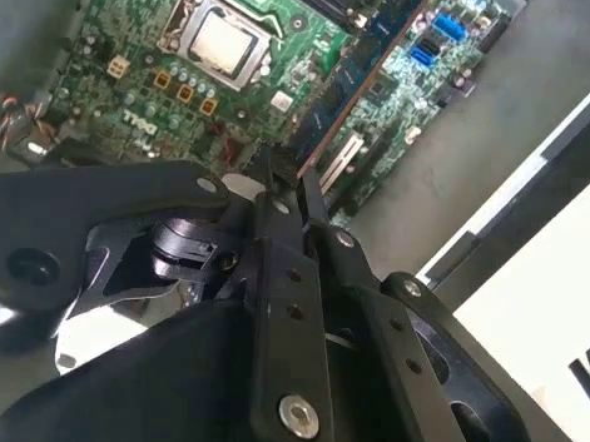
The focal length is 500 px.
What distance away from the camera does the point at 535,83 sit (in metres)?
0.28

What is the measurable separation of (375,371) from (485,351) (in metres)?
0.04

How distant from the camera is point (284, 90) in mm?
352

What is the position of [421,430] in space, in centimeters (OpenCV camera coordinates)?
(1.7, 2.9, 7.0)

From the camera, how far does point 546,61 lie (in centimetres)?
28.0

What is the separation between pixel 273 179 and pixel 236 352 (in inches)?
2.79

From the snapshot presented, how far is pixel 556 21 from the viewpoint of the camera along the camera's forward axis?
288mm

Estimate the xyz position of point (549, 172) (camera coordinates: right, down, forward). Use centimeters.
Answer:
(11.0, -2.1, 21.8)

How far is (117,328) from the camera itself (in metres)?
0.25

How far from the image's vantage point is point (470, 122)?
1.054 ft

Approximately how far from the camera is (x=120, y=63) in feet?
1.08

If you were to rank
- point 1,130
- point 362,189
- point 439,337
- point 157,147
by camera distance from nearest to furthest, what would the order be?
point 439,337 < point 1,130 < point 157,147 < point 362,189

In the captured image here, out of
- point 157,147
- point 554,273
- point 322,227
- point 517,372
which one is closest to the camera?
point 322,227

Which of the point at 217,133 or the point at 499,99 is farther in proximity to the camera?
the point at 217,133

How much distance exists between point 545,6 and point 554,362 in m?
0.37

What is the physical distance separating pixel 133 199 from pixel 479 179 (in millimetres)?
236

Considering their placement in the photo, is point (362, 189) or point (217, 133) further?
point (362, 189)

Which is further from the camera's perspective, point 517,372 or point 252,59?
point 517,372

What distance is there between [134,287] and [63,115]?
0.30 metres

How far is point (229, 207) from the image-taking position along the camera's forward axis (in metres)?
0.12

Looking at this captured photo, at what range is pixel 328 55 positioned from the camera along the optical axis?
0.34 m

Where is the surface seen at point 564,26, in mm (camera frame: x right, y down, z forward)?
(152, -110, 280)
